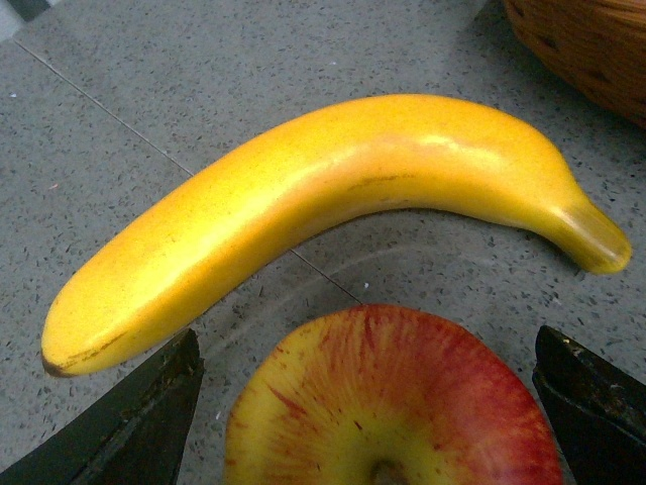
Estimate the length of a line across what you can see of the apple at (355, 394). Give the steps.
True size ≈ 5.7 cm
Edges: (241, 394), (530, 394)
Size in the image = 530 − 241 = 289 px
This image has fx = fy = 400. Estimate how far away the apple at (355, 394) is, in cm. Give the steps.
Depth = focal length × true size / size in the image = 400 × 5.7 / 289 = 7.9 cm
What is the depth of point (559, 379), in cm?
8.8
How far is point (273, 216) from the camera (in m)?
0.129
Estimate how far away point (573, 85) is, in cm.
17.4
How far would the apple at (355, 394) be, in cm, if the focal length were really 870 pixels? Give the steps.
Depth = focal length × true size / size in the image = 870 × 5.7 / 289 = 17.2 cm
